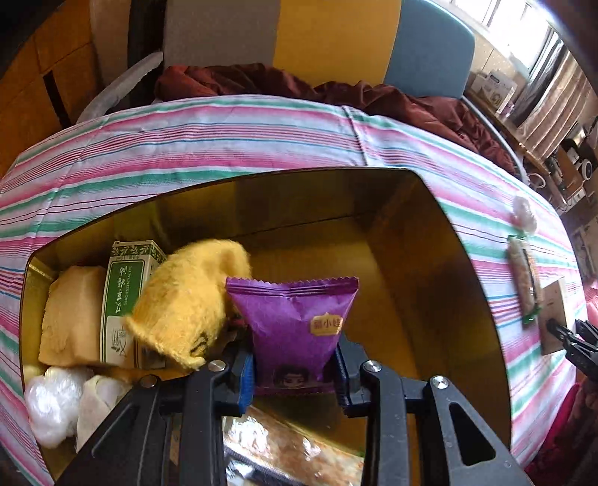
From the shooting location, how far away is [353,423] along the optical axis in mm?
112

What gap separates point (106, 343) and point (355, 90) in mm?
390

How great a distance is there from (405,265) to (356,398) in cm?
11.5

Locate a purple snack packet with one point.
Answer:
[295, 329]

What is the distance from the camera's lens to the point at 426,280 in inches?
5.44

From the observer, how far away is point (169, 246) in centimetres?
13.4

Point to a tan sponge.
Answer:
(71, 322)

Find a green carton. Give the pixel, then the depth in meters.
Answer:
(123, 299), 0.096 meters

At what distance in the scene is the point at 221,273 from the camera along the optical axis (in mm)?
93

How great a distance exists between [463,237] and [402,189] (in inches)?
4.49

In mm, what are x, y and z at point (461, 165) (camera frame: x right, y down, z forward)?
(246, -140, 252)

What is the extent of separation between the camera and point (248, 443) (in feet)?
0.253

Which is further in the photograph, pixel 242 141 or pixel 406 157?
pixel 406 157

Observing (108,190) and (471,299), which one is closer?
(471,299)

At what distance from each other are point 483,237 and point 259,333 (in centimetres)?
25.9

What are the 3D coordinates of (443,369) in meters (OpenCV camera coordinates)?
(0.108, 0.079, 0.127)

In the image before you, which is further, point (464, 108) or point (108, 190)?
point (464, 108)

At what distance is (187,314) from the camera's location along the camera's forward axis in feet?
0.232

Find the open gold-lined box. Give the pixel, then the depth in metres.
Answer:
[430, 239], 0.129 metres

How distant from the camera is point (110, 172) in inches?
6.57

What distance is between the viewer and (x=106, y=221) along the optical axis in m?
0.097
